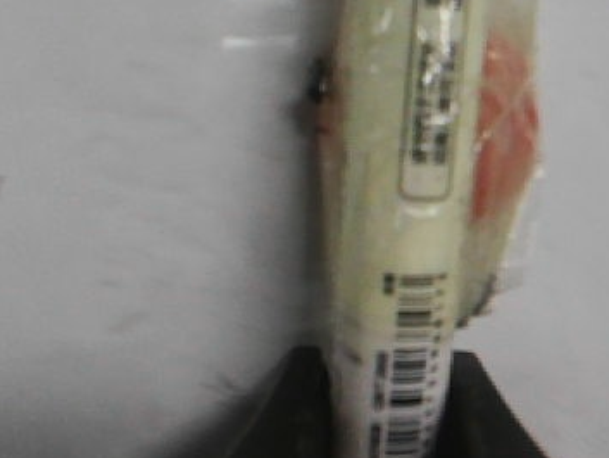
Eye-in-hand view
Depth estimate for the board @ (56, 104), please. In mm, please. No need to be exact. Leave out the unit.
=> 110
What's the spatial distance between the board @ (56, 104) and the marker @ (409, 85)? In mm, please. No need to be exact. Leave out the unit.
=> 48
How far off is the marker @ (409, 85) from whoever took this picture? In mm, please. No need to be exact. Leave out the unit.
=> 86
